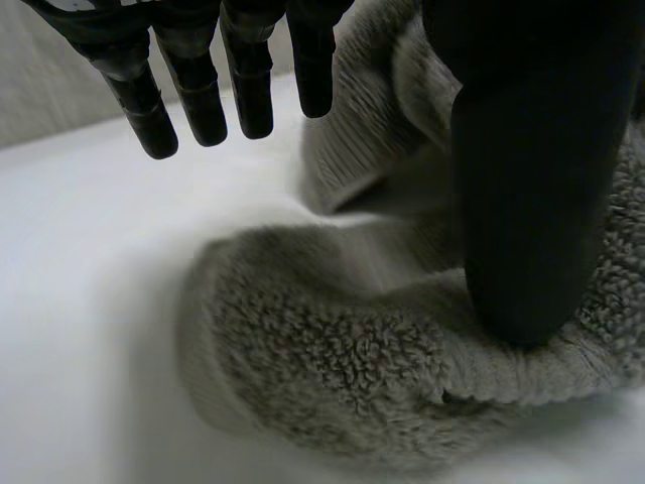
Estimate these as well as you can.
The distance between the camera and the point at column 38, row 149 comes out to 48.6 centimeters.
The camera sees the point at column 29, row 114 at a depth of 54.7 centimeters.
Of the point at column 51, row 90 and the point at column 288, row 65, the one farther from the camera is the point at column 288, row 65.
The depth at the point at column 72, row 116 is 57.9 centimeters.
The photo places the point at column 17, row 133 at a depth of 54.4 centimeters.
